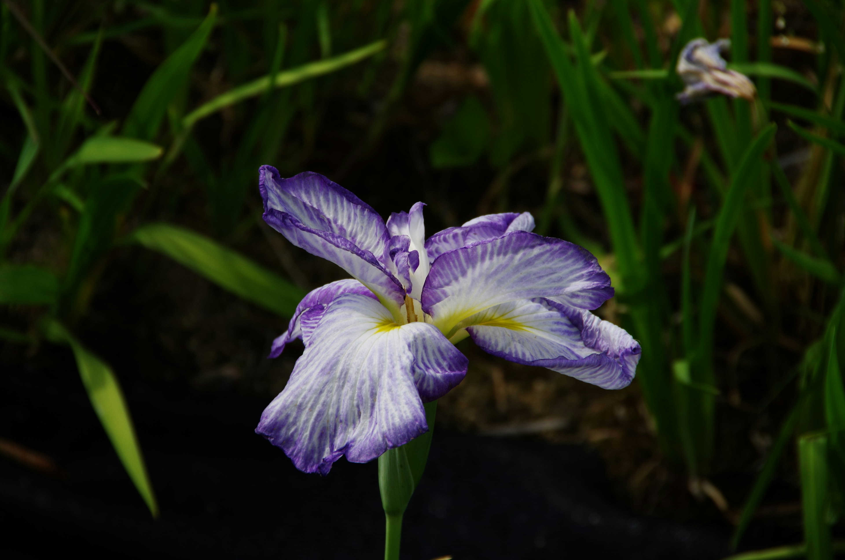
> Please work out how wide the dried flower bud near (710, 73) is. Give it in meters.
0.035 m.
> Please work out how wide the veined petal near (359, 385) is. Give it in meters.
0.061 m.
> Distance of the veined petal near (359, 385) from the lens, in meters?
0.280 m.
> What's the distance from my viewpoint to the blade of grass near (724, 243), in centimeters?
45.5 cm.
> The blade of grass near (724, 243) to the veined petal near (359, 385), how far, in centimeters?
25.1 cm.
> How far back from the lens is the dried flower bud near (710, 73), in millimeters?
419 mm.
